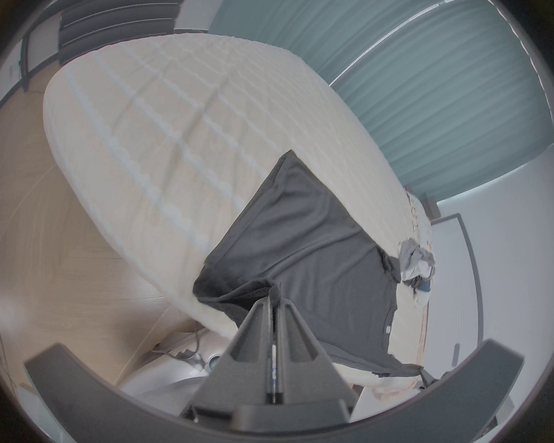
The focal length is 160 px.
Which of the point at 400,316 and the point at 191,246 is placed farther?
the point at 400,316

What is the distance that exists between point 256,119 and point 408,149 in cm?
170.6

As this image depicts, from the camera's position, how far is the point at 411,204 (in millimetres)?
1126

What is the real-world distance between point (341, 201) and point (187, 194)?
357 millimetres

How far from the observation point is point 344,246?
0.331m

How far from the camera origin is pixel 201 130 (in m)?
0.215

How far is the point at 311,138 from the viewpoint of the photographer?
0.405 metres

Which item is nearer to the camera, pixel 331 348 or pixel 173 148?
pixel 173 148

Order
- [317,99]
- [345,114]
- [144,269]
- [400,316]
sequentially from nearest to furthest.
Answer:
[144,269] → [400,316] → [317,99] → [345,114]

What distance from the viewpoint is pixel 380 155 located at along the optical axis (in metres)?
1.009

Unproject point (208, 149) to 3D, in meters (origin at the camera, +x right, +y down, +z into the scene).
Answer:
(-0.106, -0.112, 0.214)

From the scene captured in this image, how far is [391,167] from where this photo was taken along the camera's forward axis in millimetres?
1416

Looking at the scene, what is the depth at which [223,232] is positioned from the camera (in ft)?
0.639

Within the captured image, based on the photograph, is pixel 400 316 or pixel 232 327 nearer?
pixel 232 327

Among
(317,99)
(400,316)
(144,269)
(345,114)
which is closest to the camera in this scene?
(144,269)

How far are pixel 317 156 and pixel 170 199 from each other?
35.7cm

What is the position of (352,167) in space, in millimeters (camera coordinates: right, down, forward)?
(271, -193, 512)

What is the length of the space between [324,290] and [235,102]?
42.0cm

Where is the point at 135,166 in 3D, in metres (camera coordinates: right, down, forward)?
(-0.178, -0.070, 0.145)

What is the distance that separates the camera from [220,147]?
228 millimetres

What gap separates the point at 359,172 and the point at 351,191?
16.8cm

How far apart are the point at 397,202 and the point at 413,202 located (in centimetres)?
53.7

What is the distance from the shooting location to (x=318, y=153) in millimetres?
399
